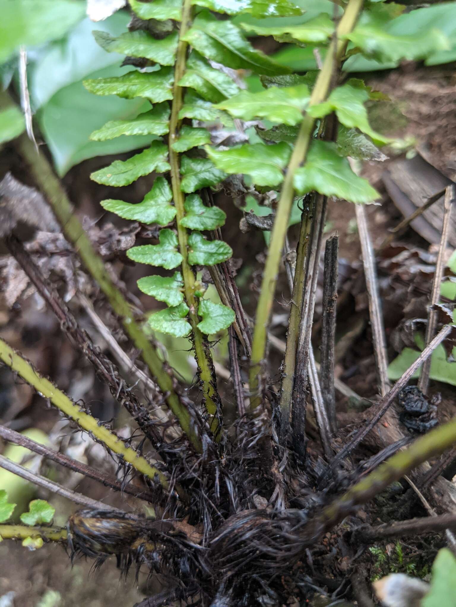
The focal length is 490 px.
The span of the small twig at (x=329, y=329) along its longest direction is 6 centimetres.
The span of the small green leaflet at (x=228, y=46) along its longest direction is 3 centimetres.
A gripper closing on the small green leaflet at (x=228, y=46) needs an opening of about 1 centimetre.
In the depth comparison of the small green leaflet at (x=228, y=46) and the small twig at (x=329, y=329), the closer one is the small green leaflet.
